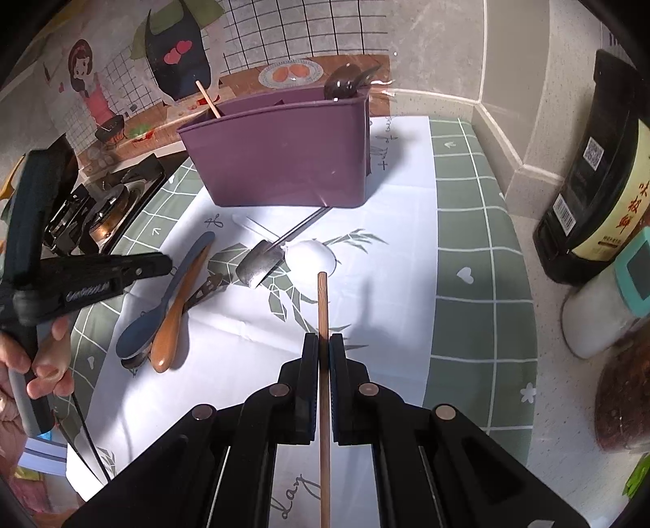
Input: Estimate, in the real 3D scene, the distance from point x=470, y=327 to point x=167, y=98. In centimetres, please. Reply in plain English.
Output: Just about 67.0 cm.
Input: I need to know which is nearer the camera, point x=439, y=419 or point x=167, y=98. Reply in plain English.
Output: Point x=439, y=419, I think.
Input: Estimate depth: point x=370, y=314. In centimetres, please. Reply in plain English.
Output: The depth is 17.8 cm.
Input: Could you check if point x=470, y=327 is closer to the camera than 40 cm?
Output: Yep
